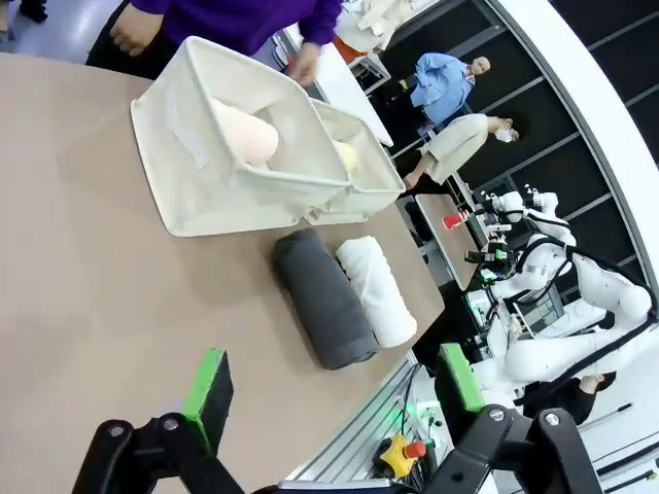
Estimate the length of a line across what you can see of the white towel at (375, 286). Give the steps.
True size ≈ 20.7 cm
Edges: (353, 240), (402, 343)
Apparent size = √((402 − 353)² + (343 − 240)²) = 114 px
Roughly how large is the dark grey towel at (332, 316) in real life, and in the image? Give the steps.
True size ≈ 19.7 cm
Edges: (292, 233), (355, 361)
Apparent size = √((355 − 292)² + (361 − 233)²) = 143 px
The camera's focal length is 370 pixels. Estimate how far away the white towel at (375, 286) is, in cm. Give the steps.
Distance = focal length × true size ÷ apparent size = 370 × 20.7 ÷ 114 = 67.2 cm
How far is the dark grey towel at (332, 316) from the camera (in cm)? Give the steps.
Distance = focal length × true size ÷ apparent size = 370 × 19.7 ÷ 143 = 51.0 cm
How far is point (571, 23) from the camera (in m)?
3.020
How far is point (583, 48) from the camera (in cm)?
301.5
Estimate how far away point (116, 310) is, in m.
0.318
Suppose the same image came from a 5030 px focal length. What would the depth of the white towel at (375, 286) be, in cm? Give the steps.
Distance = focal length × true size ÷ apparent size = 5030 × 20.7 ÷ 114 = 913.3 cm
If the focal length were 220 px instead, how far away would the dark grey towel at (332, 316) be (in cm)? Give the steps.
Distance = focal length × true size ÷ apparent size = 220 × 19.7 ÷ 143 = 30.3 cm
